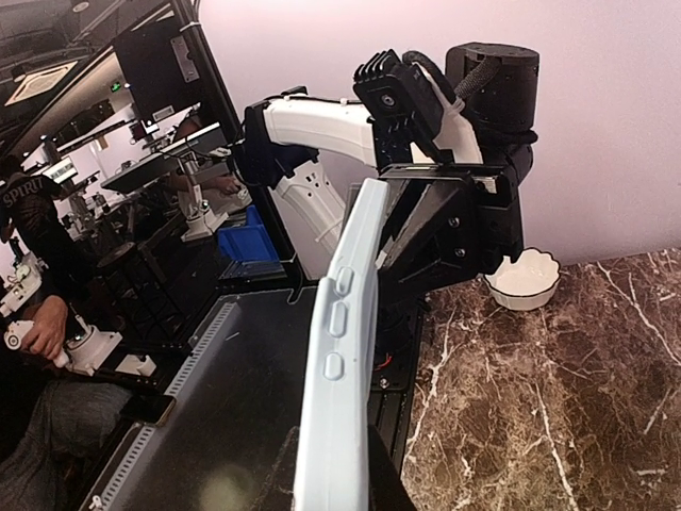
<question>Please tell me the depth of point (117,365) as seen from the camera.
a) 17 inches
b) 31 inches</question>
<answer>b</answer>
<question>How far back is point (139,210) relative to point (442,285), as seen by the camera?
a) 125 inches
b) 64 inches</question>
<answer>a</answer>
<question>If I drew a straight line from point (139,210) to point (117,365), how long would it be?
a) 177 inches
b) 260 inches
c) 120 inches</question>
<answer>c</answer>
